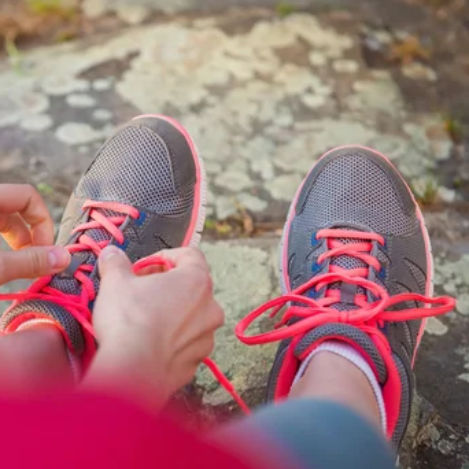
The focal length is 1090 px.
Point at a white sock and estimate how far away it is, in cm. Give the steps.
Pixel: (357, 362)
Edge pixels: (317, 346), (387, 417)
Size in the image = √((387 − 317)² + (417 − 346)²) = 100 px
Actual size ≈ 7.5 cm
Distance = focal length × actual size ÷ size in the image = 1090 × 7.5 ÷ 100 = 81.8 cm
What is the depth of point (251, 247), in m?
1.032
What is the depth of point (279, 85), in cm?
121.1
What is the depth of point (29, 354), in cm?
77.1
